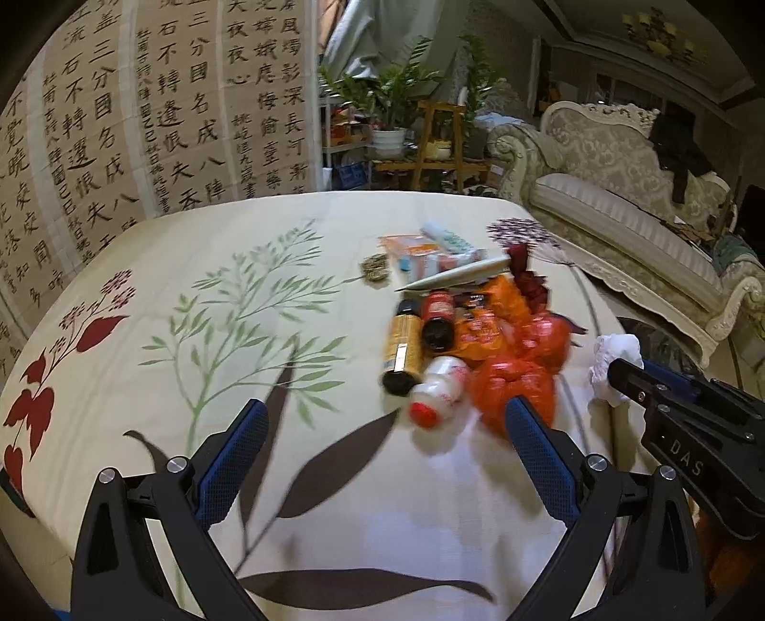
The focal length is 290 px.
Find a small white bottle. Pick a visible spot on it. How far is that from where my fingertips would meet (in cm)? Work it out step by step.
Where the fingertips would meet: at (385, 397), depth ≈ 13.1 cm
Small white bottle: at (434, 397), depth ≈ 15.2 cm
Ahead = object depth − fingertip depth = 15.2 − 13.1 = 2.1 cm
Right of the fingertips ≈ 2.6 cm
Down from the fingertips ≈ 0.6 cm
Straight-line distance = √(ahead² + right² + down²) = √(2.1² + 2.6² + 0.6²) = 3.4 cm
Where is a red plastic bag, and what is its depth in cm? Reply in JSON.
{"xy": [503, 378], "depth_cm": 14.0}
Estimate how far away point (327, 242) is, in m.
0.314
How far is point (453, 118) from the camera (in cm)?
98.9
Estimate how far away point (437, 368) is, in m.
0.165
